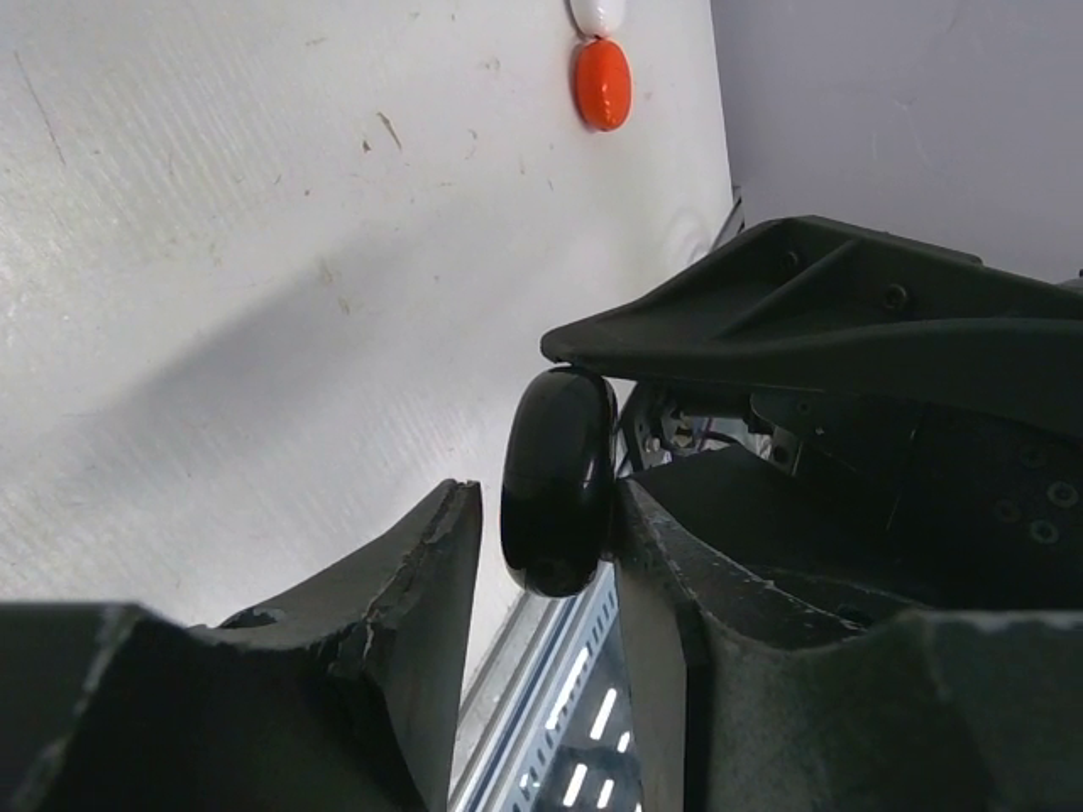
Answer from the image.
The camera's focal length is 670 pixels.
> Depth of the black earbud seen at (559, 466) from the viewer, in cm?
12.6 cm
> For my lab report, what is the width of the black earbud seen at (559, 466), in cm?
2.2 cm
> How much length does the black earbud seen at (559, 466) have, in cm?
4.7 cm
